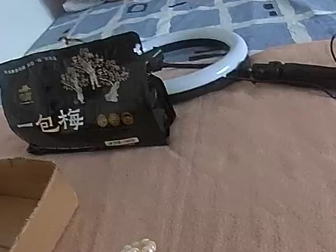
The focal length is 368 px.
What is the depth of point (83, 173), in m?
0.487
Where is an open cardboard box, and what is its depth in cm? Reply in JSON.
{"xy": [27, 165], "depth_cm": 44.1}
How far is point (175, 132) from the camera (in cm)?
48.5
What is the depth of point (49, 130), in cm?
51.4
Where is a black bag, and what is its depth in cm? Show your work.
Location: (83, 103)
Edges: (74, 44), (96, 150)
Size in pixels = √((96 − 74)² + (150 − 44)²) = 108 px
Real size ≈ 14.6 cm
Depth = focal length × real size ÷ size in pixels = 368 × 14.6 ÷ 108 = 49.7 cm
